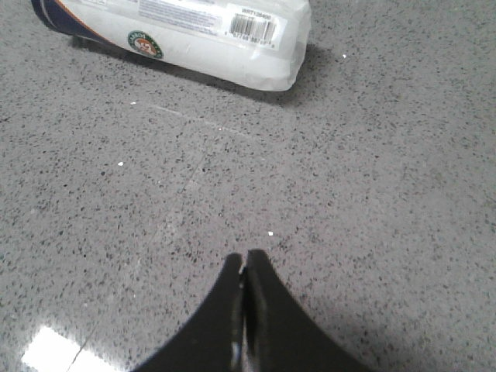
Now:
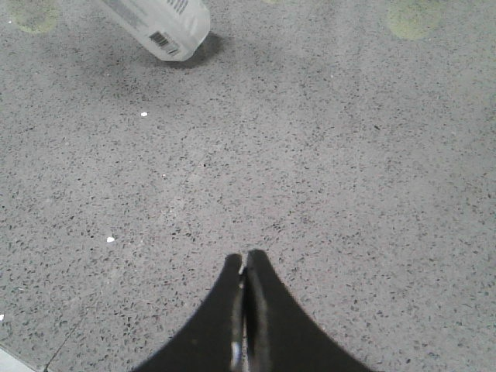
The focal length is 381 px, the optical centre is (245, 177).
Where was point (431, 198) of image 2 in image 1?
[448, 214]
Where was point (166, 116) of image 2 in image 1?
[158, 106]
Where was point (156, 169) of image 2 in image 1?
[150, 174]
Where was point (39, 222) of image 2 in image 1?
[26, 238]
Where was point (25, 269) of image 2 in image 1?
[16, 293]
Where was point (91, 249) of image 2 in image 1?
[85, 271]
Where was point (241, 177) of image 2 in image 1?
[244, 185]
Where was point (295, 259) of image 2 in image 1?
[303, 284]
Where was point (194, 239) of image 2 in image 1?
[195, 259]
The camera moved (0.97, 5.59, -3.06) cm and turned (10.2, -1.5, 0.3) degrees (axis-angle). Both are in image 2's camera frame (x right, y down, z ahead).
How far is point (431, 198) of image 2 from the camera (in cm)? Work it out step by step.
Match in image 1: (448, 214)
Lens distortion: small
Corrected for the turn = (448, 214) rotated by (-10.2, 1.5, -0.3) degrees = (469, 284)
Disparity in y = 284 − 198 = 86 px
Pixels from centre = 284 − 177 = 107 px
Depth = (focal length × move down − pixels from centre × move ahead) ÷ disparity = (381 × 5.59 − 107 × (-3.06)) ÷ 86 = (2129.79 − (-327.42)) ÷ 86 = 2457.21 ÷ 86 = 28.6 cm
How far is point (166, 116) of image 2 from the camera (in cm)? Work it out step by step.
Match in image 1: (158, 106)
Lens distortion: small
Corrected for the turn = (158, 106) rotated by (-10.2, 1.5, -0.3) degrees = (170, 175)
Disparity in y = 175 − 116 = 59 px
Pixels from centre = 175 − 177 = -2 px
Depth = (focal length × move down − pixels from centre × move ahead) ÷ disparity = (381 × 5.59 − (-2) × (-3.06)) ÷ 59 = (2129.79 − 6.12) ÷ 59 = 2123.67 ÷ 59 = 36.0 cm
